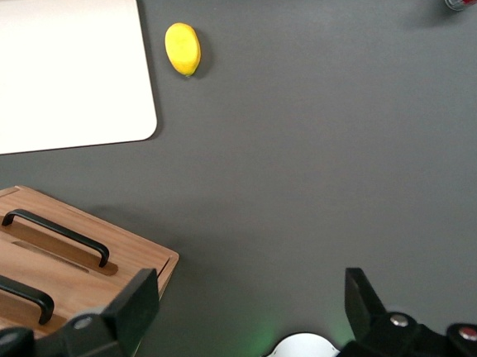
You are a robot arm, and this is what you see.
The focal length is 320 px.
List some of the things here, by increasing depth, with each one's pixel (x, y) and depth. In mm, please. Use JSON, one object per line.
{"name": "wooden drawer box", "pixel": [68, 270], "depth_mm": 469}
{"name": "yellow lemon", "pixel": [182, 43], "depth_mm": 529}

